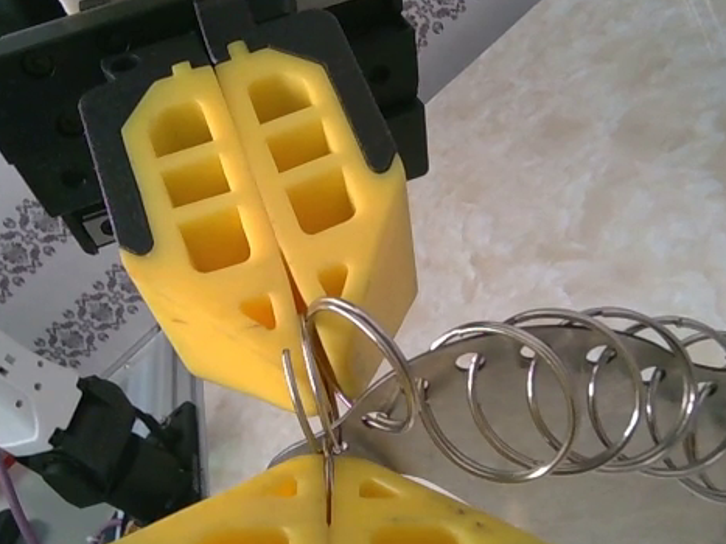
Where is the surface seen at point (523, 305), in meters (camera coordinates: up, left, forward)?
(-0.023, -0.113, 0.440)

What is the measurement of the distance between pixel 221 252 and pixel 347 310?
27 millimetres

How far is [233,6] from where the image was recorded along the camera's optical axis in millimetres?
119

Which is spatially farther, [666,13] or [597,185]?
[666,13]

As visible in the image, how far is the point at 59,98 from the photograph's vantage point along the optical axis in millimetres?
127

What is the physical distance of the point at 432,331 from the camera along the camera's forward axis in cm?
48.0

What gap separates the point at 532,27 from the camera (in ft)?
2.21

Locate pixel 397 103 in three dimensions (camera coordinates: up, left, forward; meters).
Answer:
(0.045, -0.009, 0.164)

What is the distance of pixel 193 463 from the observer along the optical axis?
22.07 inches

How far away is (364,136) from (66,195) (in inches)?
3.28

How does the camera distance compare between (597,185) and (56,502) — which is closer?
(597,185)

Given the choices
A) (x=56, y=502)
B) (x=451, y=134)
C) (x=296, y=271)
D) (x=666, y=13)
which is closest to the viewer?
(x=296, y=271)

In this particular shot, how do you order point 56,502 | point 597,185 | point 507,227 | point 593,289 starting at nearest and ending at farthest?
point 593,289
point 597,185
point 507,227
point 56,502

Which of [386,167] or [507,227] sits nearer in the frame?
[386,167]

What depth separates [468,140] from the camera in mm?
616

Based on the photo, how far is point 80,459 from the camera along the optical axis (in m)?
0.46

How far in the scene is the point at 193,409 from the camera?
621 mm

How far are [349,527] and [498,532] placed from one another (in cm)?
1.7

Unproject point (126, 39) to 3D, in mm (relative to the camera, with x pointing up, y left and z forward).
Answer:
(48, 49, 123)

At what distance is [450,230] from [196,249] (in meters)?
0.46

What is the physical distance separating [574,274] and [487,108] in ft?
0.87

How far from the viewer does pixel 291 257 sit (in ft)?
0.33

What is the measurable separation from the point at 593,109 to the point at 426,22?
0.941 ft
